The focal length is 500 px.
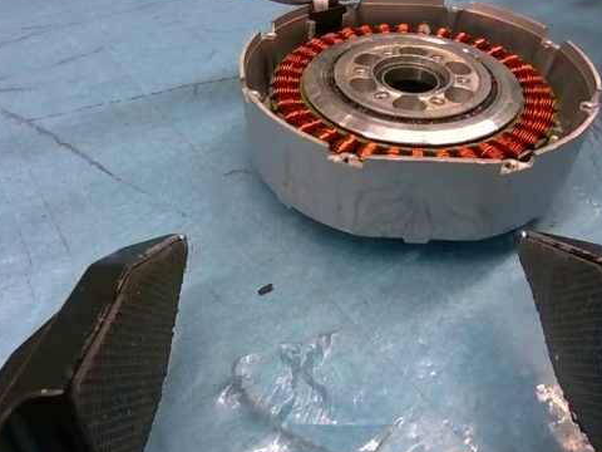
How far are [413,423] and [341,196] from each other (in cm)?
5.0

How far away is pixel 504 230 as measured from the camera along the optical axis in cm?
12.0

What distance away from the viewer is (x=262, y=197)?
5.67 inches

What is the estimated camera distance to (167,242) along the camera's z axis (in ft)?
0.324

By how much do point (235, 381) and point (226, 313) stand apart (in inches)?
0.68

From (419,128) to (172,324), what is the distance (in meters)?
0.074

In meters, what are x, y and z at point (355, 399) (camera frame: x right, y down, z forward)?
(0.011, 0.036, 0.102)

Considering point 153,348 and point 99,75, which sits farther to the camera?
point 99,75

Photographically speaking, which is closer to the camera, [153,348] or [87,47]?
[153,348]

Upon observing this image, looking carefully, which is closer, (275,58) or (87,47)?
(275,58)

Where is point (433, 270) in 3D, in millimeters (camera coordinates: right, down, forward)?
(34, 11, 125)

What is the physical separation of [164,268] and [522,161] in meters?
0.080

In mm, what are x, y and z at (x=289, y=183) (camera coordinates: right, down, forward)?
(-3, -10, 121)

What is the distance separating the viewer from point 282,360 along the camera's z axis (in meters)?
0.108

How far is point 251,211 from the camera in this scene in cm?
14.0

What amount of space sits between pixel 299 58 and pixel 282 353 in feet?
0.286

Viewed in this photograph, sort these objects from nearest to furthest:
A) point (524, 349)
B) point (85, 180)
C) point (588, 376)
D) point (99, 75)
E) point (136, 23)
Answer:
point (588, 376)
point (524, 349)
point (85, 180)
point (99, 75)
point (136, 23)

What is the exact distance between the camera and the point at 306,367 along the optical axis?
107mm

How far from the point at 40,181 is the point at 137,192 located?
0.031 m

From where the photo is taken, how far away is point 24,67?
0.658ft

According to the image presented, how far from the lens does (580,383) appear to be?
0.082 m

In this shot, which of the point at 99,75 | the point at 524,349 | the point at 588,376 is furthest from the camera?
the point at 99,75

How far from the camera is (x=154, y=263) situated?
9.0 cm
